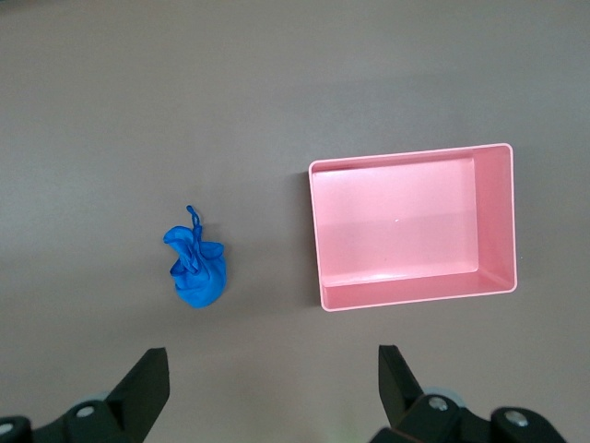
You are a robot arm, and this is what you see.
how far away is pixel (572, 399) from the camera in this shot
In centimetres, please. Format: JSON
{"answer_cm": 68.8}

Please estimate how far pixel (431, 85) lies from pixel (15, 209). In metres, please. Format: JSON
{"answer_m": 0.773}

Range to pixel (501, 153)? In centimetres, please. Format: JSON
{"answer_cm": 56.1}

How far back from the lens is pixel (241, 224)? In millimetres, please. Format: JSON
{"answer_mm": 644}

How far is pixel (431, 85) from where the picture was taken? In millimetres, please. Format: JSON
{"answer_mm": 619}

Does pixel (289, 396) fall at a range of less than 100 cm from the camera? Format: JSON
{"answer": true}

